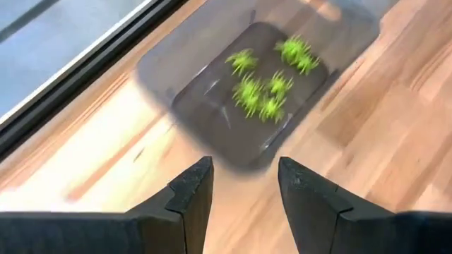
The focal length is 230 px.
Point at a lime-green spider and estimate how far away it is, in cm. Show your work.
Location: (242, 59)
Endpoints: (236, 52), (247, 70)
Apparent span = √((247 − 236)² + (70 − 52)²) = 21 px
Physical span ≈ 2.6 cm
Distance from the camera = focal length × physical span ÷ apparent span = 230 × 2.6 ÷ 21 = 28.5 cm
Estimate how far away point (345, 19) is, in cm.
30.3
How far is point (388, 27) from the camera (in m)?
0.300
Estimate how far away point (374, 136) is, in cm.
25.9
